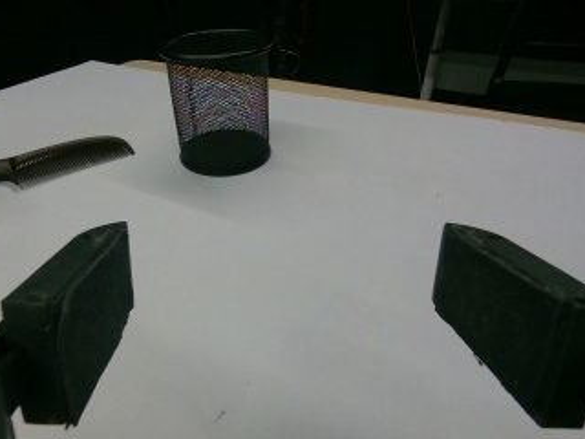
The real width of the cup @ <214, 59> is roughly 76 mm.
The estimated length of the cup @ <214, 59> is 124 mm.
